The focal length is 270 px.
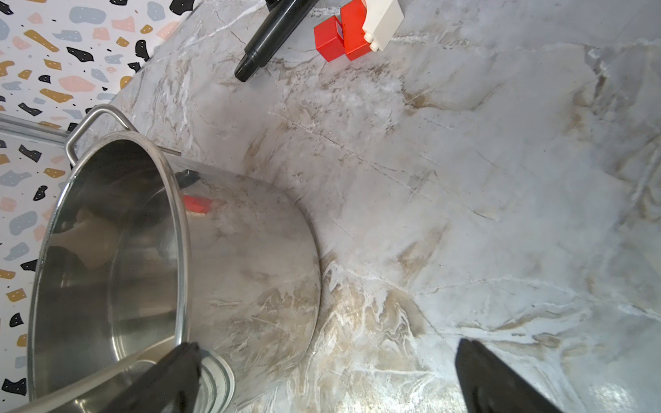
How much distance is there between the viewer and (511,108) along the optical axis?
22.7 centimetres

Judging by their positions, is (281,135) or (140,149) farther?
(281,135)

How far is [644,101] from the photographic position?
18.8cm

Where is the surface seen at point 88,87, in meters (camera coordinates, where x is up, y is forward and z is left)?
(0.265, 0.637, 0.575)

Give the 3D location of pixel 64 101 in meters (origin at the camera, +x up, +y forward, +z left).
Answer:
(0.240, 0.656, 0.651)

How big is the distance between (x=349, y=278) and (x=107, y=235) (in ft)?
0.921

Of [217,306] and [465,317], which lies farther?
[465,317]

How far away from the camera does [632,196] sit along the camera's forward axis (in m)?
0.187

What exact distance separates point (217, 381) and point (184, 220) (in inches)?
4.00

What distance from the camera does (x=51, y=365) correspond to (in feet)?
0.872

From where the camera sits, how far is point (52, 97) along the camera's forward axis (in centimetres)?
63.6

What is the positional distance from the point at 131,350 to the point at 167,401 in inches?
12.29

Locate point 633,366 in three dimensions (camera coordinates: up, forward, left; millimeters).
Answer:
(-98, 181, -200)

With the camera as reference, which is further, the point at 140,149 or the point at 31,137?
the point at 31,137

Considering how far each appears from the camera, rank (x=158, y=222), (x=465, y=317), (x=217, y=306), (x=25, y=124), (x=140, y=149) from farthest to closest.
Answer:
(x=25, y=124) → (x=158, y=222) → (x=140, y=149) → (x=465, y=317) → (x=217, y=306)

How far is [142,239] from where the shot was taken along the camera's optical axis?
33.4cm

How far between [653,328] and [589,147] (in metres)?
0.118

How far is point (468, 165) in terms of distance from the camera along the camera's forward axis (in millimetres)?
240

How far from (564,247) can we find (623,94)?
0.361 ft

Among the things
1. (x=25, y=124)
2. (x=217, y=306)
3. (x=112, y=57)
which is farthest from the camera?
(x=25, y=124)

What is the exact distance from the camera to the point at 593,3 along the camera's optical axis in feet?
0.675

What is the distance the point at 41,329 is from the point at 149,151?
0.228 metres

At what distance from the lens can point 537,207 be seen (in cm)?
21.3
